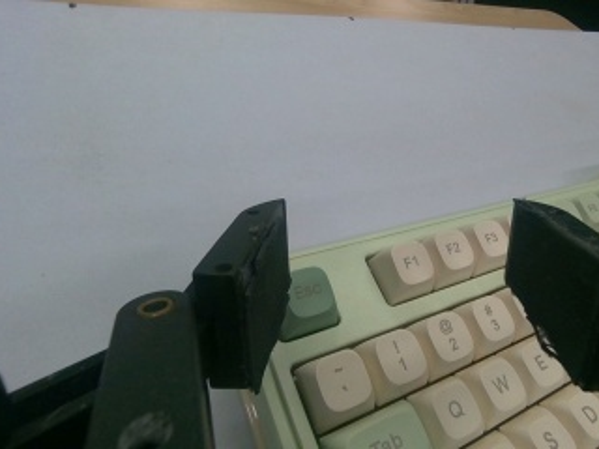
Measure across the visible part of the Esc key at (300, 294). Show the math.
Real size ≈ 1.9 cm
Opposite edges: (294, 272), (311, 333)
Size in the image = √((311 - 294)² + (333 - 272)²) = 63 px
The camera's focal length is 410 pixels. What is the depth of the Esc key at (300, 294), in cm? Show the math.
Depth = focal length · real size / size in the image = 410 · 1.9 / 63 = 12.4 cm
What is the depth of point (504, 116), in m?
0.302
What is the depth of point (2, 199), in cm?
15.5
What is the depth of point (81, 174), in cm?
17.1
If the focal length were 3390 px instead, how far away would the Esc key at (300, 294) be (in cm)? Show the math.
Depth = focal length · real size / size in the image = 3390 · 1.9 / 63 = 102.2 cm
